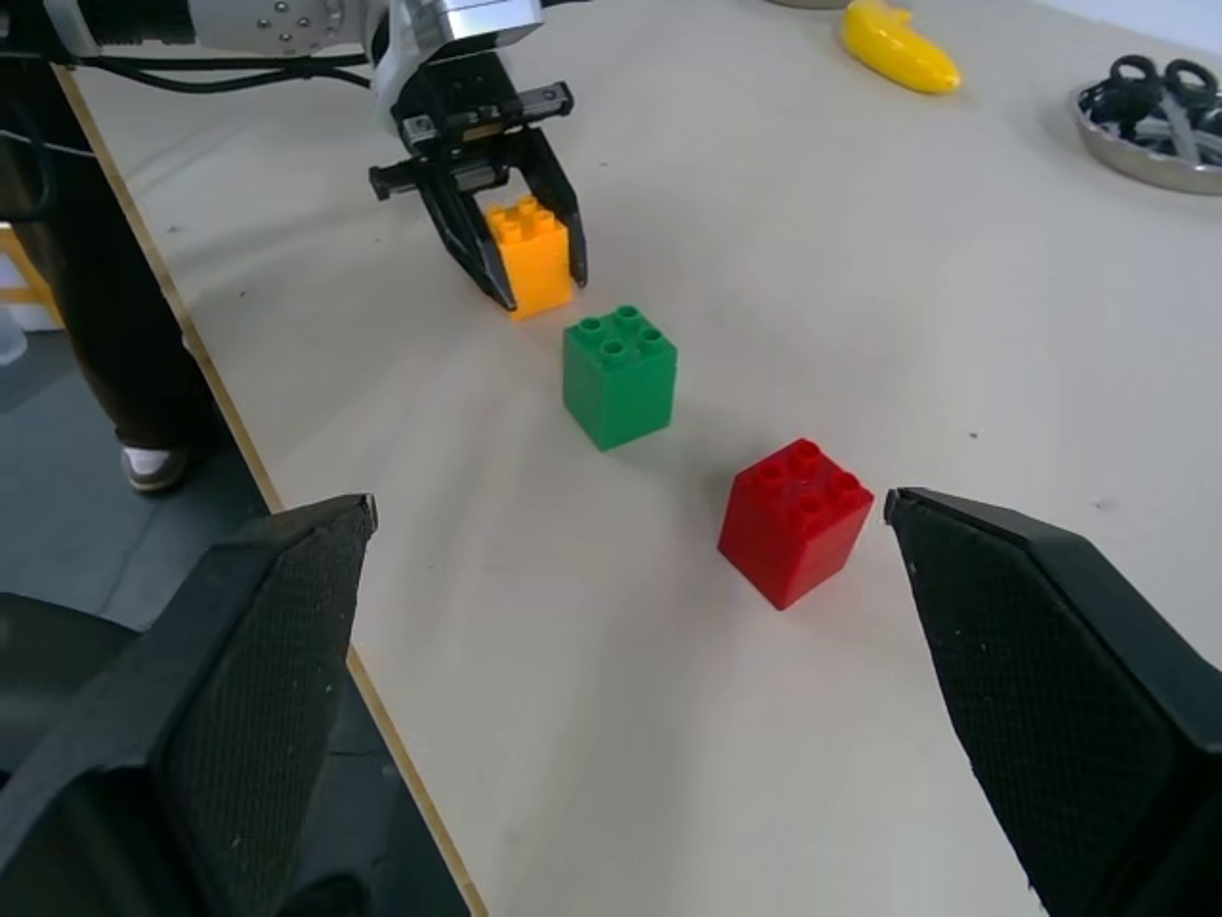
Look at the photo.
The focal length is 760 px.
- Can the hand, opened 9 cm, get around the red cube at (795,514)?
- yes
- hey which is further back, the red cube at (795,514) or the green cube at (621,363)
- the green cube
